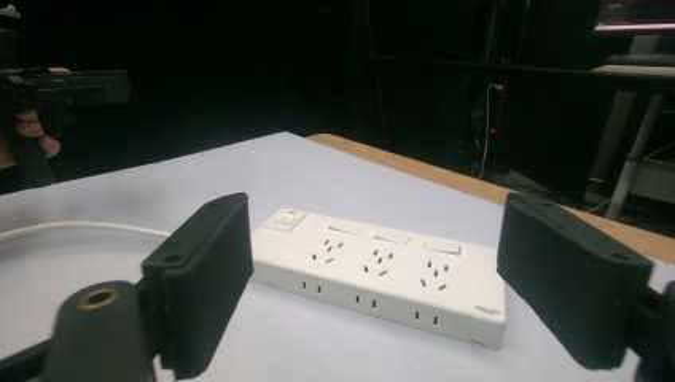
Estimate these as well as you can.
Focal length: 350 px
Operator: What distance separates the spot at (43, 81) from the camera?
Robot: Around 11.2 in.
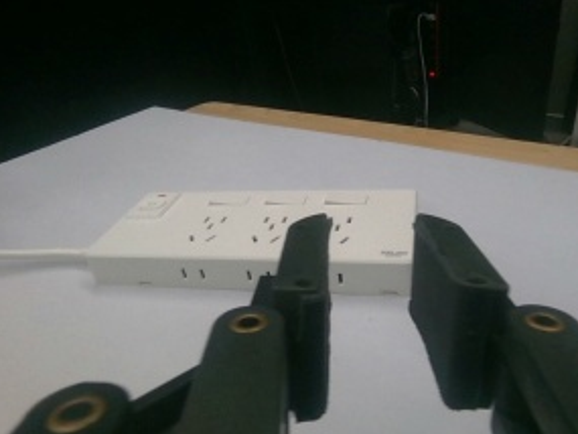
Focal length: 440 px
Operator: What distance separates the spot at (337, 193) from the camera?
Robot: Around 12.4 in.
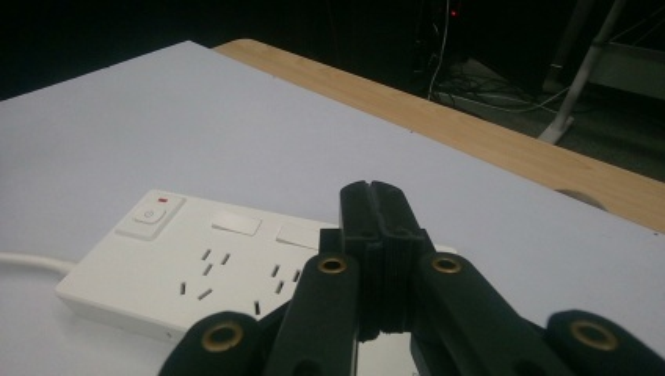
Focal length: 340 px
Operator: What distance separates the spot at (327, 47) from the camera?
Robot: Around 53.5 in.
